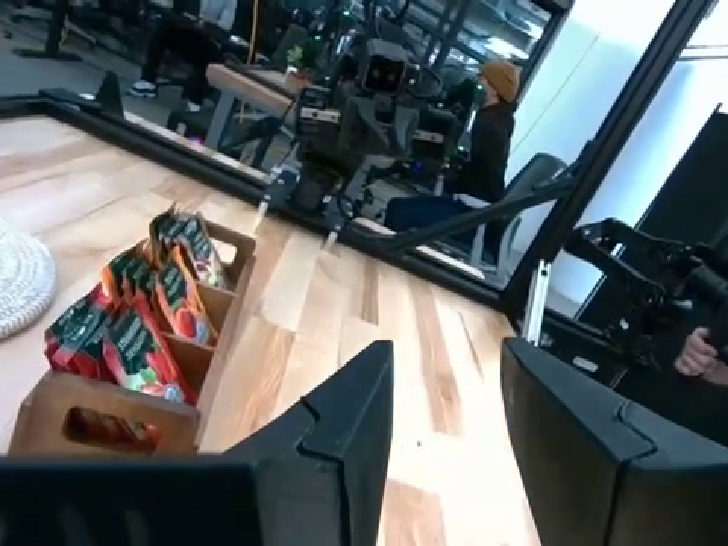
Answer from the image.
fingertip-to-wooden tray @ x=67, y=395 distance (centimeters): 19.5
